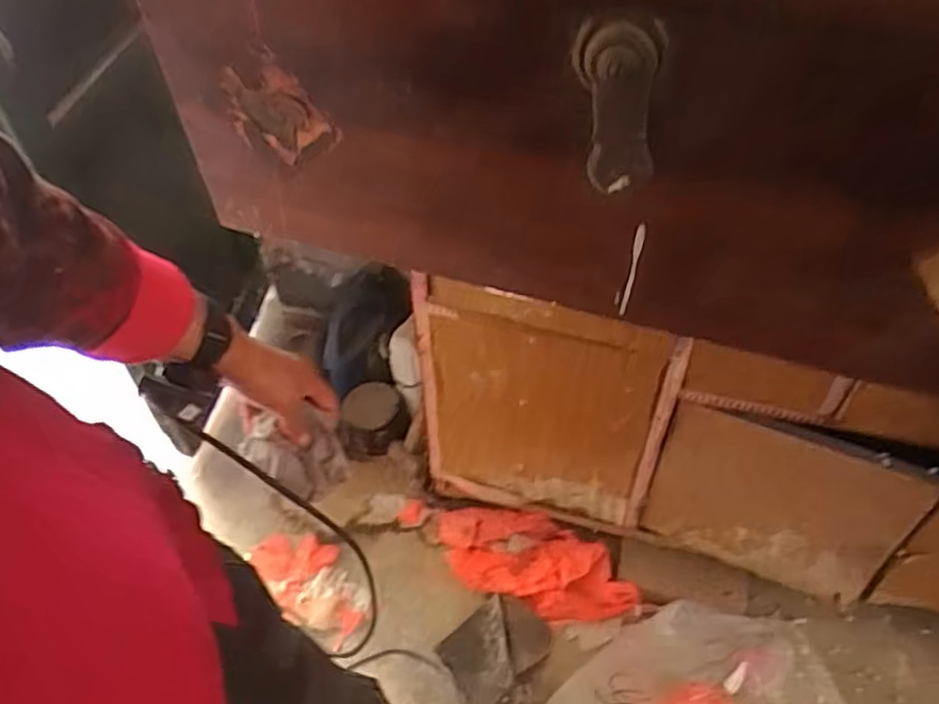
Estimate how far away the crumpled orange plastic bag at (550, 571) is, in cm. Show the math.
Edges: (436, 520), (638, 606)
Physical size ≈ 40.9 cm
Apparent size = √((638 - 436)² + (606 - 520)²) = 220 px
Focal length ≈ 690 px
Depth = focal length · physical size / apparent size = 690 · 40.9 / 220 = 128.3 cm
